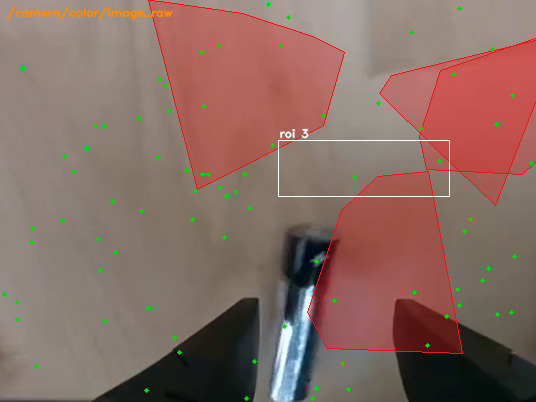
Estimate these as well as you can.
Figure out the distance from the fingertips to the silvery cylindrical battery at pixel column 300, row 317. I'd put it at 1.3 cm.
